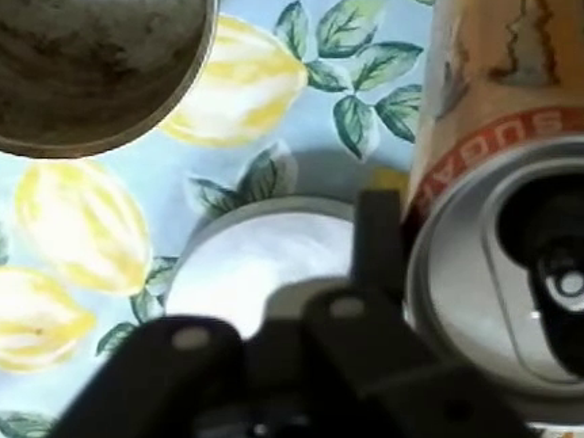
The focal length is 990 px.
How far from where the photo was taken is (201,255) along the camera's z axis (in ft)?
1.685

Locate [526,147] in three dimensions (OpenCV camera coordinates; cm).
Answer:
(3.6, -1.1, 15.0)

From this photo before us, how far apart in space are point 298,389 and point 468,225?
0.051m

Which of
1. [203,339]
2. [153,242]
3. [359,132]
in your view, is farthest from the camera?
[153,242]

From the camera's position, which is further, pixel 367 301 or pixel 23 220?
pixel 23 220

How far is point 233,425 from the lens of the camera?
0.116m

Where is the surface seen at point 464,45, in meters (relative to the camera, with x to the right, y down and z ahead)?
(0.035, -0.035, 0.198)

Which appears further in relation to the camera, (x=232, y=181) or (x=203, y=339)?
(x=232, y=181)

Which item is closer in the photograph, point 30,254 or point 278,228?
point 278,228

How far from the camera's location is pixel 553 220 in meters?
0.155

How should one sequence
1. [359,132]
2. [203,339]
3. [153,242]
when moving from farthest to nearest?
[153,242] > [359,132] > [203,339]

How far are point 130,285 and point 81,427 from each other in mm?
458

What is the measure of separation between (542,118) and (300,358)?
0.060 metres

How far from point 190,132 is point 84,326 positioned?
139 millimetres

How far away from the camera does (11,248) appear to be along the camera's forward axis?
56.0 centimetres

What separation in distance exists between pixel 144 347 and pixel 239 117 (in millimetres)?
386

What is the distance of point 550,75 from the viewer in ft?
0.551

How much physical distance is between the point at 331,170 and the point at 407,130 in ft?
0.146

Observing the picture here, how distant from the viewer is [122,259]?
0.550 m

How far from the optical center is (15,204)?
21.52 inches

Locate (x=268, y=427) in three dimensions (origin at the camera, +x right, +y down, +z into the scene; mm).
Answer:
(-2, 24, 118)

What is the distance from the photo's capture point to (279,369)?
0.121 meters

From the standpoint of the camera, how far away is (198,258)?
51.5 cm
